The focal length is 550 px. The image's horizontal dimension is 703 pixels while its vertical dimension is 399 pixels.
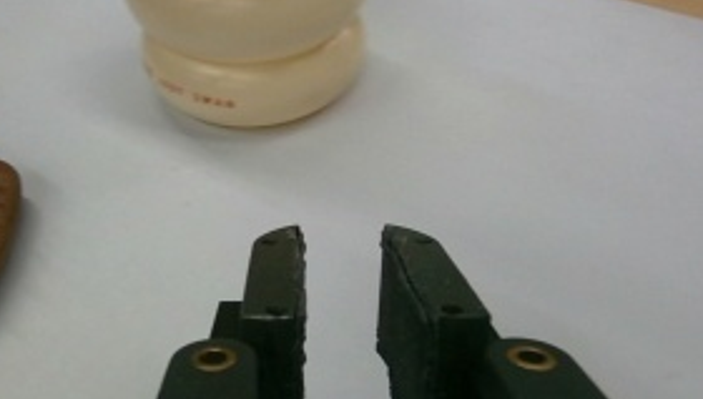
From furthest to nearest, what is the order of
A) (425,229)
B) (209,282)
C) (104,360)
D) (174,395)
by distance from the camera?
(425,229)
(209,282)
(104,360)
(174,395)

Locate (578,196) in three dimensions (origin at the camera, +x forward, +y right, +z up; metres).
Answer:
(0.221, 0.087, 0.000)

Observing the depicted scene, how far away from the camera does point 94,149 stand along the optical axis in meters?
0.228

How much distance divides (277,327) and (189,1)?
0.506 ft

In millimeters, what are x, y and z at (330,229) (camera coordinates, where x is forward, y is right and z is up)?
(204, -8, -11)

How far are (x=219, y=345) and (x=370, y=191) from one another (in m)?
0.151

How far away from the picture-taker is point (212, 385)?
2.49 inches

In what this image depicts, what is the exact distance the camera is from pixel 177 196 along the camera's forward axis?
211 mm

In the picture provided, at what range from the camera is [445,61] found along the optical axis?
0.281m

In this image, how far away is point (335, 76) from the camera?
9.40 inches

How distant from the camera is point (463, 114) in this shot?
254 mm

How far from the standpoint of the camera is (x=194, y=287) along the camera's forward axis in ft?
0.602

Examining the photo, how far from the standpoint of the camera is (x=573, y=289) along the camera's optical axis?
0.191 metres

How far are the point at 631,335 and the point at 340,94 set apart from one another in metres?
0.147

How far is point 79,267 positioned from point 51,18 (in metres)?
0.184

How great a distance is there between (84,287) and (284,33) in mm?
118

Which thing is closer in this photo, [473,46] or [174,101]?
[174,101]

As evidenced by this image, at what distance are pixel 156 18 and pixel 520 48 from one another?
18.0 centimetres

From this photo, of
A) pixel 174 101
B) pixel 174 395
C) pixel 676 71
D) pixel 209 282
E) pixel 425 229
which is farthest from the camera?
pixel 676 71

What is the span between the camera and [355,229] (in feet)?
0.672

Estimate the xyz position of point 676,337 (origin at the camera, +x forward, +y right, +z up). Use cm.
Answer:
(18.1, 10.3, -4.4)

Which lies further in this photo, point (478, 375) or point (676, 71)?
point (676, 71)
